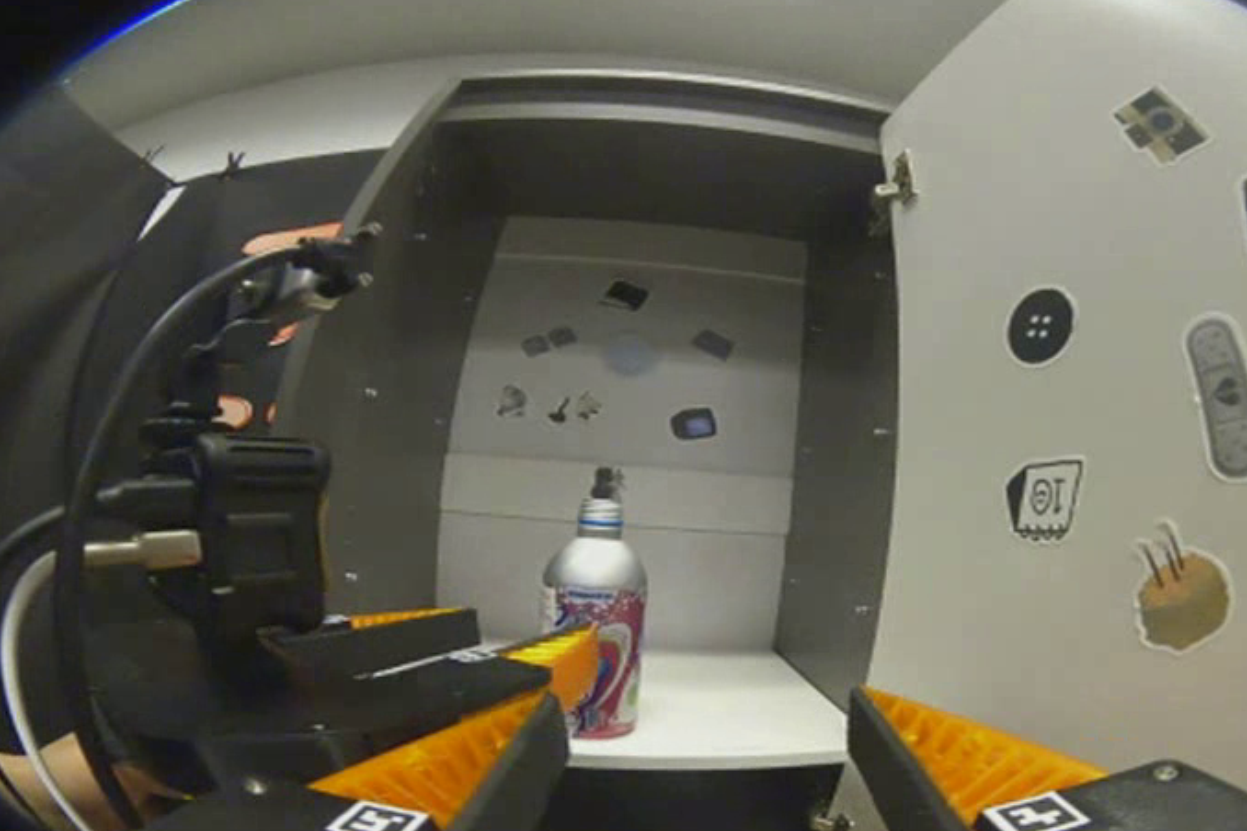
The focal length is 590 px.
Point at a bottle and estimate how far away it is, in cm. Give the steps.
Location: (587, 596)
Endpoints: (541, 599), (644, 606)
Apparent span = sqrt((644 - 541)^2 + (606 - 599)^2) = 103 px
Real span: about 6.5 cm
Distance from the camera = focal length * real span / apparent span = 590 * 6.5 / 103 = 37.2 cm
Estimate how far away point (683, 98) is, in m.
0.395
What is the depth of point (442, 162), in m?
0.390
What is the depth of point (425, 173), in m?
0.369
